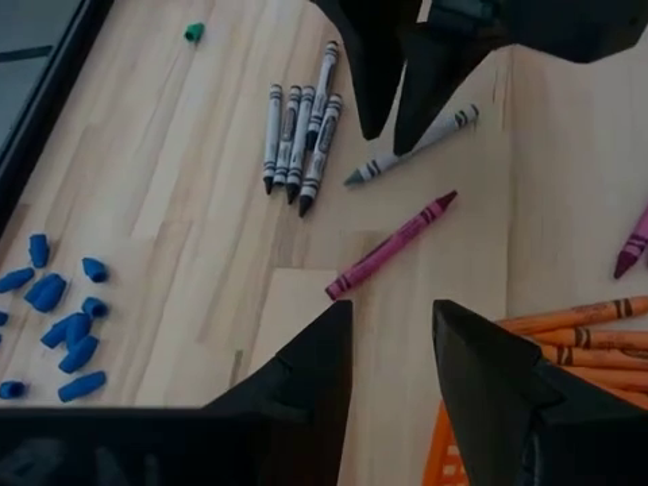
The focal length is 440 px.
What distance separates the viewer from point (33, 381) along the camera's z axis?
297 millimetres

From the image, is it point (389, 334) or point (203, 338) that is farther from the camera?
point (203, 338)

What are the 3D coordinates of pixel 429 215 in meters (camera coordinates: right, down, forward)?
(0.059, -0.015, 0.239)

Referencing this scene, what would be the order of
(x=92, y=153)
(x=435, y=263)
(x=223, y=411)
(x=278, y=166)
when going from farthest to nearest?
(x=92, y=153), (x=278, y=166), (x=435, y=263), (x=223, y=411)

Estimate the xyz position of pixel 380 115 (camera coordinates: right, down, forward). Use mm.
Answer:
(31, -69, 235)

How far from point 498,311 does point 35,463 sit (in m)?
0.207

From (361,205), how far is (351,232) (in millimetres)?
18

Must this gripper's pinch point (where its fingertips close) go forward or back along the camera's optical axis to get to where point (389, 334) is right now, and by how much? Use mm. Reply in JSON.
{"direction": "forward", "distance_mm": 119}

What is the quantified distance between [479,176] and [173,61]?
0.937ft

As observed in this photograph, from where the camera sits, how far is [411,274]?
0.772 feet

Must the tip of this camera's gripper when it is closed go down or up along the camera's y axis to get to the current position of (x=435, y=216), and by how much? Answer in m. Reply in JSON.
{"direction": "up", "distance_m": 0.035}

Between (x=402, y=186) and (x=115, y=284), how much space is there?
8.02 inches

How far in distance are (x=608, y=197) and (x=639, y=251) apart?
0.035 meters

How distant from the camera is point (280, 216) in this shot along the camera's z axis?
28.2cm

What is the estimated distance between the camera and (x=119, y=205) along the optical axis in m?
0.337

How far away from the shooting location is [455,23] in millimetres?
168

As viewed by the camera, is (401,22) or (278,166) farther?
(278,166)

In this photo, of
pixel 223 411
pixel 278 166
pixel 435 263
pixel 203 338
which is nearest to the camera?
pixel 223 411

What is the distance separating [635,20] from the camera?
0.421 feet

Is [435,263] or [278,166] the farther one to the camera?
[278,166]

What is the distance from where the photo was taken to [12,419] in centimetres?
3.6

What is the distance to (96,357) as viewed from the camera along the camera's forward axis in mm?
288

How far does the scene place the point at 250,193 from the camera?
0.298 meters

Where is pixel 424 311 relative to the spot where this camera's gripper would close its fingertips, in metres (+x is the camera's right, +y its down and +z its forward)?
(0.033, 0.016, 0.117)

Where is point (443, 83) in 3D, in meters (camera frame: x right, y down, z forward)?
(0.055, -0.073, 0.197)

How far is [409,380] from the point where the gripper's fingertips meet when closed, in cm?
11.9

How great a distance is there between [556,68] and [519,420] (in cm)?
25.9
